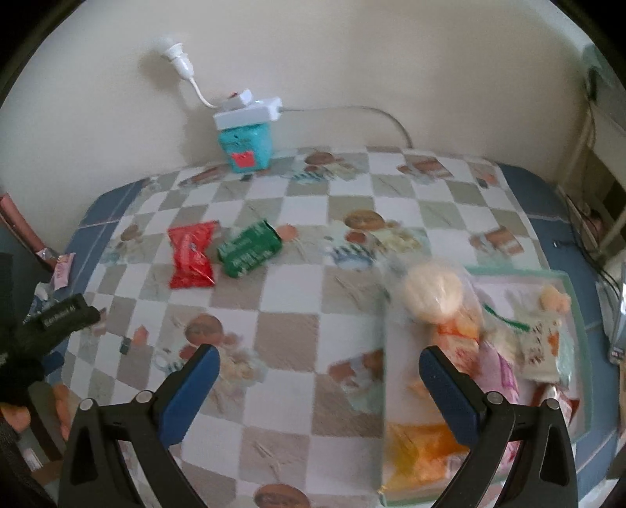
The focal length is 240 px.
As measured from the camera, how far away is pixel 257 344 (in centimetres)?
23.7

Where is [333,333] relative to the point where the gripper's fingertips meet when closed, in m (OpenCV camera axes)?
(0.015, 0.022, 0.108)

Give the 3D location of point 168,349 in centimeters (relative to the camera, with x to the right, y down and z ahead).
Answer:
(-17.8, 8.9, 23.8)

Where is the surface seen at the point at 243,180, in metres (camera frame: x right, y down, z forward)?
(-0.132, -0.170, 0.393)

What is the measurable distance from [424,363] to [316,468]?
160mm

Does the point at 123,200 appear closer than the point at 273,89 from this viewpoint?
No

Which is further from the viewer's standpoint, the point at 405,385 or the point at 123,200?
the point at 123,200

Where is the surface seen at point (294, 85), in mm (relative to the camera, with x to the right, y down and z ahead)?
(-40, -329, 318)

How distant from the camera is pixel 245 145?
34.9 centimetres

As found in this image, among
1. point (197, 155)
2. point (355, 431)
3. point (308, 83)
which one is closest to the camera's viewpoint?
point (355, 431)

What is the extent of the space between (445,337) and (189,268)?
28.5 cm

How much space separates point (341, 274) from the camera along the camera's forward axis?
27.2 cm

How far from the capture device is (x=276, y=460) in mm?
173

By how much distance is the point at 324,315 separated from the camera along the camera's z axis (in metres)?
0.248

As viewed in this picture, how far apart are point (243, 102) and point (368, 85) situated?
213 millimetres

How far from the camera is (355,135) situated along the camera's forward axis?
40.2cm

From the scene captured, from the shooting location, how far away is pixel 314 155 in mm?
412

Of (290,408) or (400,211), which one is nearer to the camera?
(290,408)

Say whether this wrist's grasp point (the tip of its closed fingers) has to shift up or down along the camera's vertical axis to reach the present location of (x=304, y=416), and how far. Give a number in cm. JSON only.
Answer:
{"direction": "down", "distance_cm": 9.5}

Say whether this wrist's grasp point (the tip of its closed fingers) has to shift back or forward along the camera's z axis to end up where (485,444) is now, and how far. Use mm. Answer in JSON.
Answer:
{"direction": "back", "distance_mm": 87}

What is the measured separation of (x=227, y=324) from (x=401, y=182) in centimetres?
32.8

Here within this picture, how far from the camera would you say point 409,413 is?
18.4 cm

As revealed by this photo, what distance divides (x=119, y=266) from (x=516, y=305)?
2.006 feet

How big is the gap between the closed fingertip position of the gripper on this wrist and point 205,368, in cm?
6.3

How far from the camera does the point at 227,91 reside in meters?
0.318

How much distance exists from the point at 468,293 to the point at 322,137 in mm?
383

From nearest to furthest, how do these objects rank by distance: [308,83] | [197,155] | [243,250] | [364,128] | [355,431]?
[355,431] → [243,250] → [308,83] → [364,128] → [197,155]
